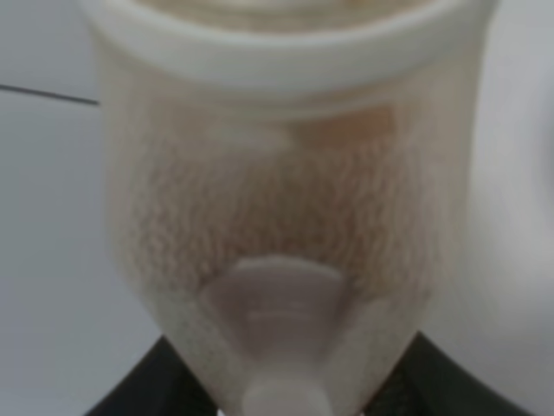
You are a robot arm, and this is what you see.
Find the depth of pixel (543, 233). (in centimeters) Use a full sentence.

From the lens, pixel (543, 233) is about 19.0 centimeters away.

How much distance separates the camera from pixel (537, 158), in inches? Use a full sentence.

Pixel (537, 158) has a depth from the camera of 7.6 inches.

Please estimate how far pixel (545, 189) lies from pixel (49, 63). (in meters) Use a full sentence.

As the crow flies, pixel (545, 189) to pixel (49, 63) is 0.218 meters.

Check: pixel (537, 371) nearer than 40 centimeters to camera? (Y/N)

Y

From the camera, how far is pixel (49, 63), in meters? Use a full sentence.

The camera sees pixel (49, 63) at a depth of 0.247 meters.

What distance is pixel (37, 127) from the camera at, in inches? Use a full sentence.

The distance between the lens and pixel (37, 127) is 10.3 inches.

